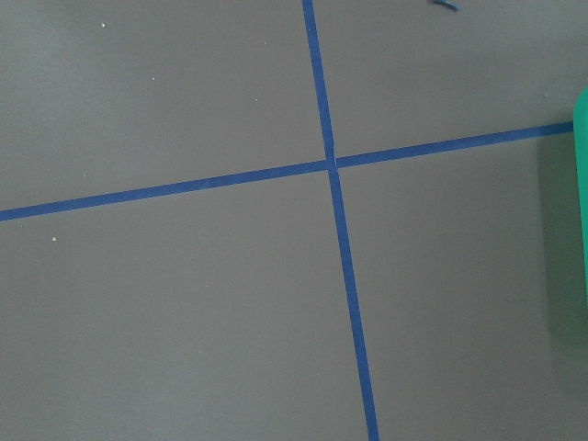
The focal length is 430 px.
Query: Camera distance of the point at x=294, y=197?
Result: Depth: 404 mm.
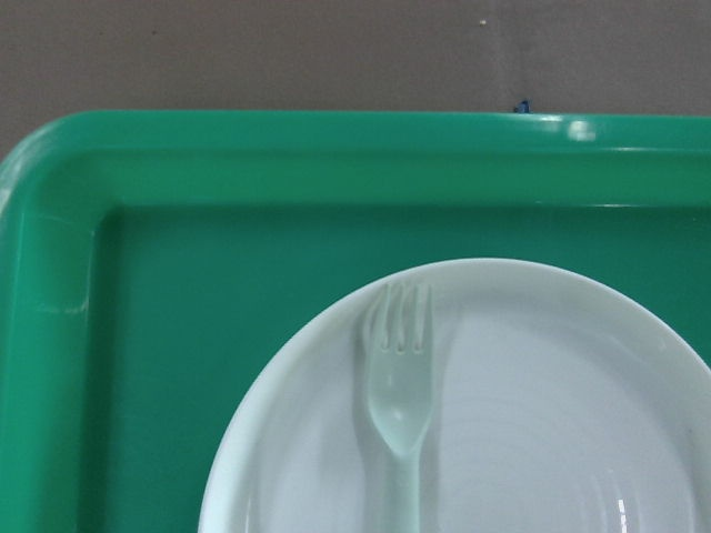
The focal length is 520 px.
Query: Camera distance of the point at x=157, y=364?
Result: Depth: 185 mm.
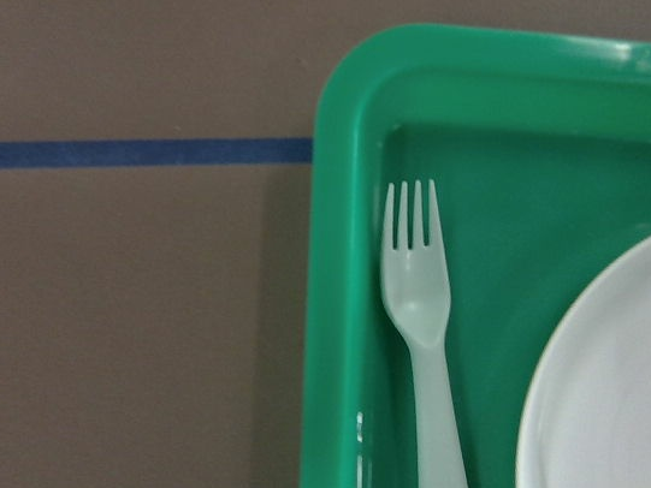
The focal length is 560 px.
Query: Camera distance of the point at x=472, y=334?
Result: Depth: 207 mm.
